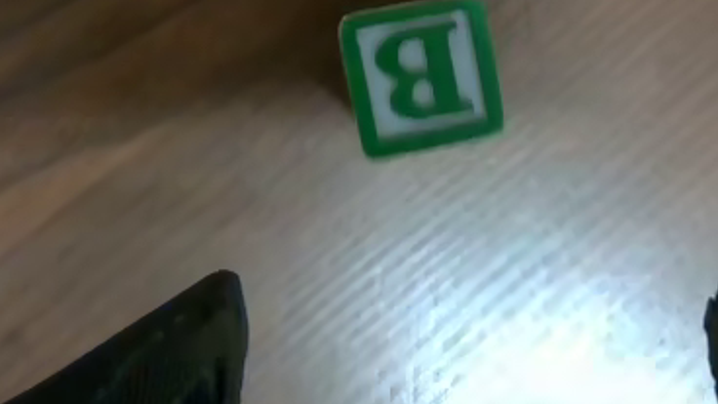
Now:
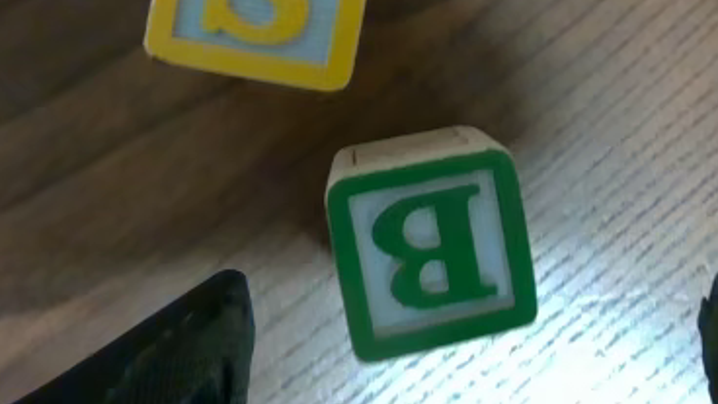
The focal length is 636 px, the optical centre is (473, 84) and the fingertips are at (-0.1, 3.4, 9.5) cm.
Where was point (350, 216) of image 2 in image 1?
[358, 44]
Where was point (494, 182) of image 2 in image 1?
[468, 20]
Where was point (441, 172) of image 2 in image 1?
[427, 12]
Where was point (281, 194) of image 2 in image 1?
[304, 54]
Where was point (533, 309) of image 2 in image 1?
[501, 120]
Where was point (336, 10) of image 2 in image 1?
out of view
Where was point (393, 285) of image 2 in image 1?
[391, 100]
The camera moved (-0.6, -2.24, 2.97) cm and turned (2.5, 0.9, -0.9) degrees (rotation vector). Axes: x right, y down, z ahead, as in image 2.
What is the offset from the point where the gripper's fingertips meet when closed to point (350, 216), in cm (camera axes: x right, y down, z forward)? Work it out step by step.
Match in image 1: (358, 44)
Lens distortion: small
Corrected for the turn = (358, 44) rotated by (-2.5, -0.9, 0.9) degrees = (348, 70)
Parallax in y = 70 - 216 = -146 px
Pixels from centre = 70 - 84 = -14 px
Depth = (focal length * move down - pixels from centre * move ahead) / parallax = (636 * (-2.24) - (-14) * 2.97) / (-146) = (-1424.64 - (-41.58)) / (-146) = -1383.06 / (-146) = 9.5 cm
Right of the camera = (x - centre x) * depth / focal length = (350 - 473) * 9.5 / 636 = -1.8 cm
Down from the camera = (y - centre y) * depth / focal length = (216 - 84) * 9.5 / 636 = 2.0 cm
From the fingertips = (right, down, depth) - fingertips = (-1.8, 2.0, 9.5) - (-0.1, 3.4, 9.5) = (-1.7, -1.4, 0.0) cm
If I closed now, would that point be between the fingertips? maybe
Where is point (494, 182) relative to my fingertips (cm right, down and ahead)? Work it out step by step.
Match in image 1: (468, 20)
Lens distortion: small
Corrected for the turn = (468, 20) rotated by (-2.5, -0.9, 0.9) degrees = (459, 48)
Parallax in y = 48 - 182 = -134 px
Pixels from centre = 48 - 84 = -36 px
Depth = (focal length * move down - pixels from centre * move ahead) / parallax = (636 * (-2.24) - (-36) * 2.97) / (-134) = (-1424.64 - (-106.92)) / (-134) = -1317.72 / (-134) = 9.8 cm
Right of the camera = (x - centre x) * depth / focal length = (494 - 473) * 9.8 / 636 = 0.3 cm
Down from the camera = (y - centre y) * depth / focal length = (182 - 84) * 9.8 / 636 = 1.5 cm
From the fingertips = (right, down, depth) - fingertips = (0.3, 1.5, 9.8) - (-0.1, 3.4, 9.5) = (0.4, -1.9, 0.3) cm
If I closed now, would that point be between the fingertips? maybe
